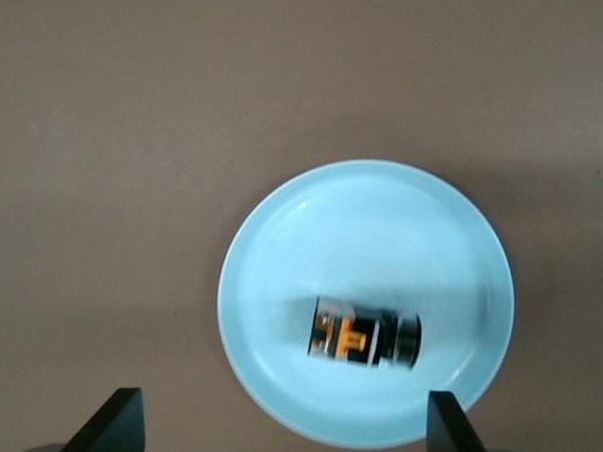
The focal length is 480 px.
Question: Depth to the plate near (288,254), please.
Answer: About 12.6 inches

Question: Tell me how far into the scene point (274,131) sits, measured from the camera.
Answer: About 12.4 inches

Question: Tell me the distance from the viewpoint to point (472,85).
Answer: About 11.9 inches

Question: Would you say the orange switch near (359,339) lies more than 20 inches from where the camera is? Write 1 for yes and 0 for no.
Answer: 0

